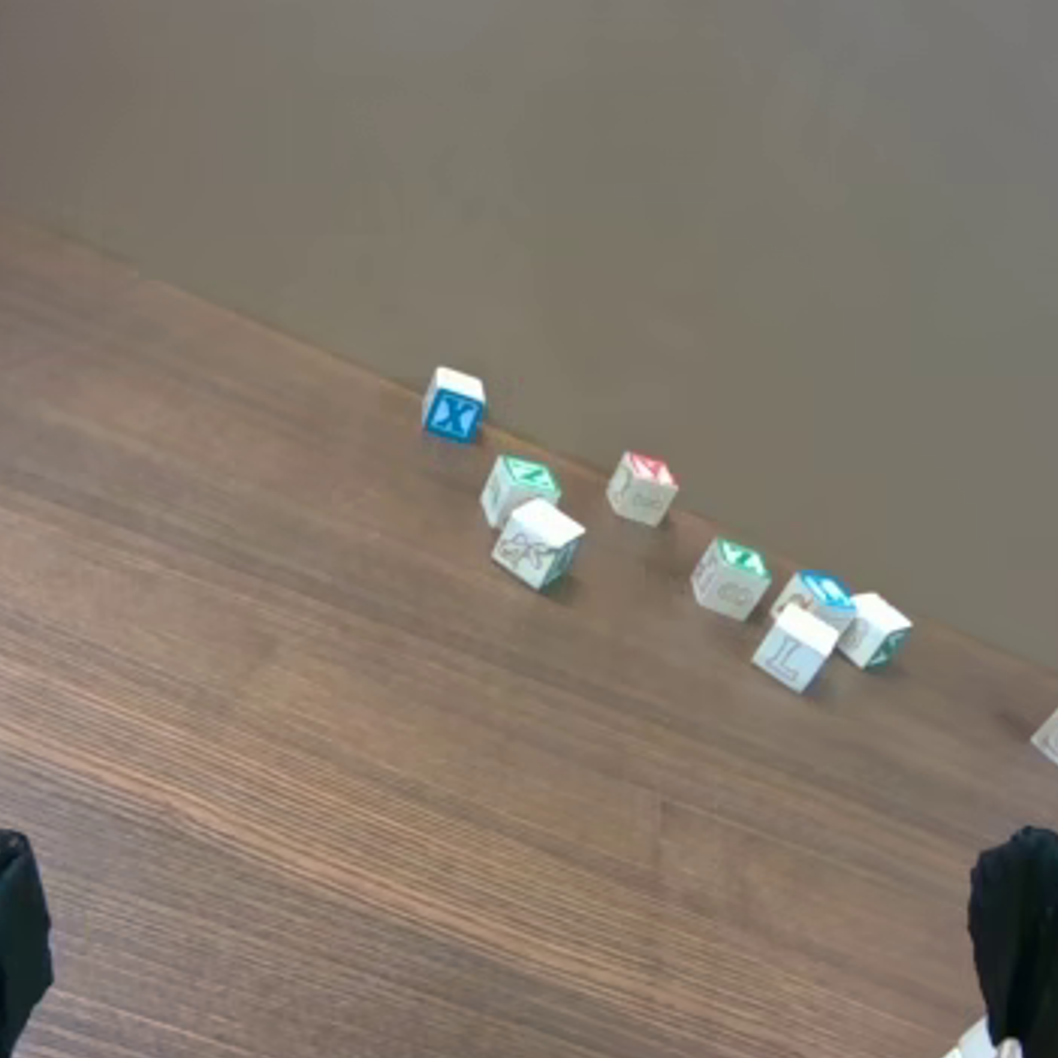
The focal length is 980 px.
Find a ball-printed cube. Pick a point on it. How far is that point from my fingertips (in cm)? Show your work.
Where the fingertips would meet: pixel (518, 882), depth: about 9.5 cm
Ball-printed cube: pixel (541, 535), depth: about 47.5 cm
Forward = object depth - fingertip depth = 47.5 - 9.5 = 38.0 cm
Right of the fingertips: about 0.7 cm
Down from the fingertips: about -3.4 cm
Distance = sqrt(forward^2 + right^2 + down^2) = sqrt(38.0^2 + 0.7^2 + (-3.4)^2) = 38.2 cm
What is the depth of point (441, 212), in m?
0.565
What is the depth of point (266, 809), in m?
0.304
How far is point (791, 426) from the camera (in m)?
0.600
